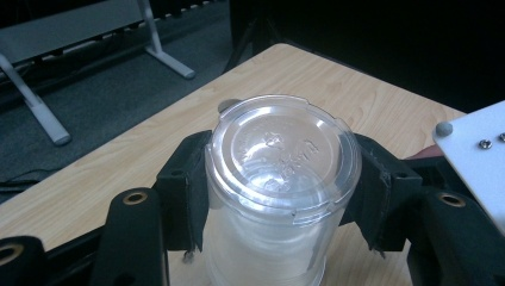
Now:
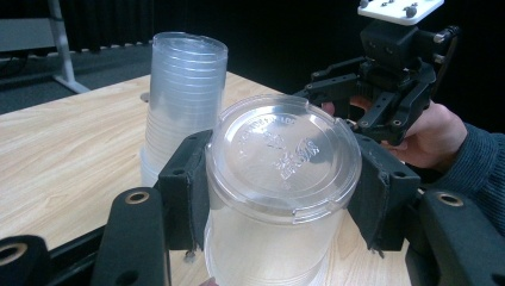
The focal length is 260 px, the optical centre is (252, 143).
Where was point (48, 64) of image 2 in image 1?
[140, 36]
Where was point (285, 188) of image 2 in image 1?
moved
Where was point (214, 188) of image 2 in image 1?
moved
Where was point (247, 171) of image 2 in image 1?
moved
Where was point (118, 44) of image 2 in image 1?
[196, 4]
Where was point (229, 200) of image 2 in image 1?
moved
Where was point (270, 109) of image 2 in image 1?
moved
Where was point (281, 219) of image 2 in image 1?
moved
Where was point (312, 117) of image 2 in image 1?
moved
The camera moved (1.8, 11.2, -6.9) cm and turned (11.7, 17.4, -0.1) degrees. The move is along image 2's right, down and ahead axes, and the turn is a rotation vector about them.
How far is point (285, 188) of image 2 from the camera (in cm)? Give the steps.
In image 1: it moved, so can't triangulate
Depth: about 8.0 cm
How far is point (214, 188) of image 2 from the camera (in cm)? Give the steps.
In image 1: it moved, so can't triangulate
Depth: about 8.5 cm
